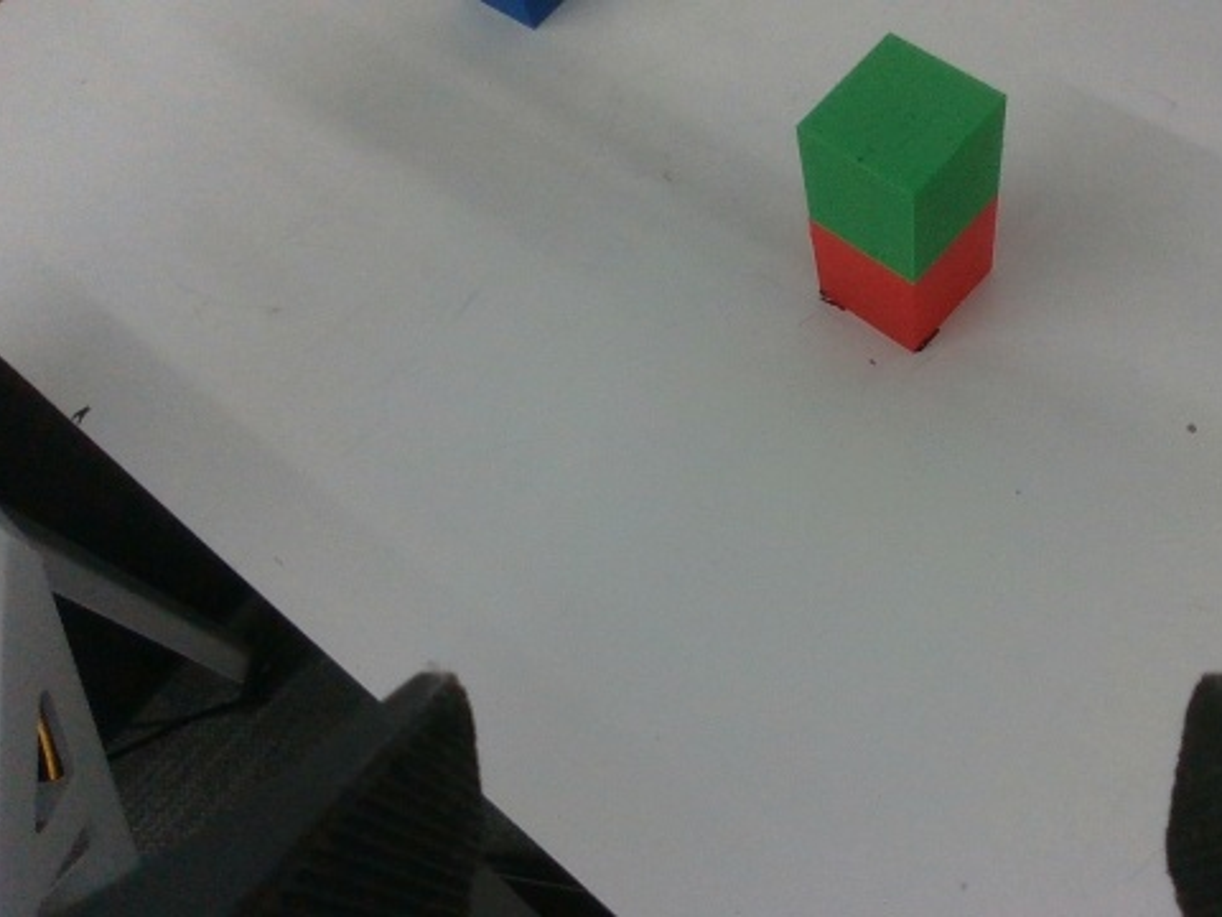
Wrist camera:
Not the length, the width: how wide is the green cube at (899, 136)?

Something like 7.1 centimeters.

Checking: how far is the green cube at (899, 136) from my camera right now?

It's about 37.7 centimeters away.

